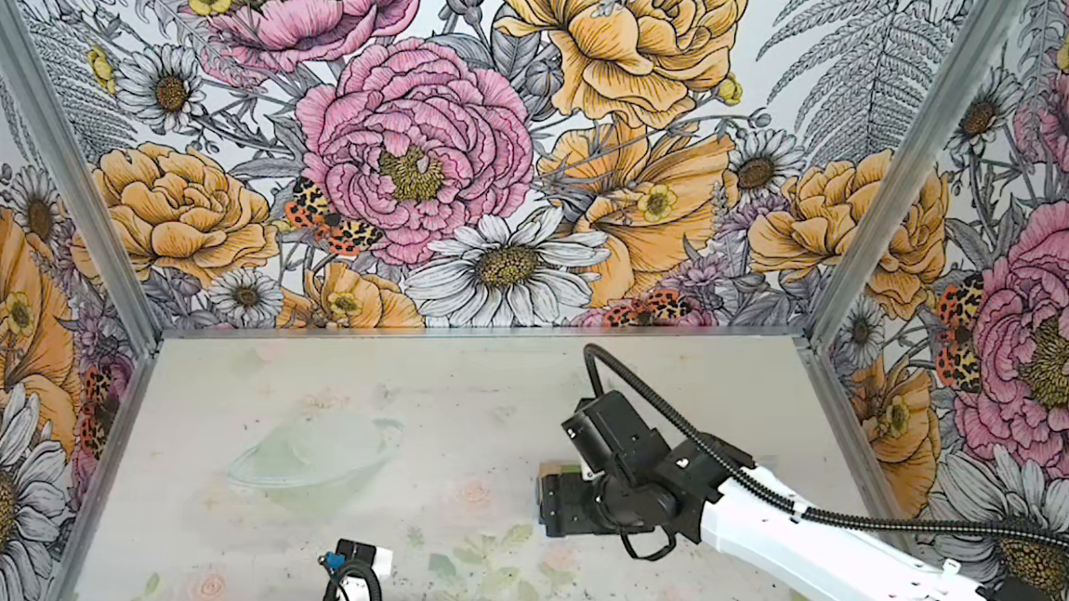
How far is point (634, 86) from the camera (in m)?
0.945
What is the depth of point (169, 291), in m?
1.209
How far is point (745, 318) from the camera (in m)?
1.268
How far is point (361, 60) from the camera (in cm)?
92.0
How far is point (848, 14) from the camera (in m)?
0.877
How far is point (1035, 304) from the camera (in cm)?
81.9
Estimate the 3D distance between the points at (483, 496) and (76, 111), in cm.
77.4
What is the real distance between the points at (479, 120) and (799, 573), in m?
0.729
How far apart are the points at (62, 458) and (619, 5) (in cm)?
96.8
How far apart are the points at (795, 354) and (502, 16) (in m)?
0.744
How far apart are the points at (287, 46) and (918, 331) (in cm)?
96.1
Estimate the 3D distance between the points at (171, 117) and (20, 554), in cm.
61.7
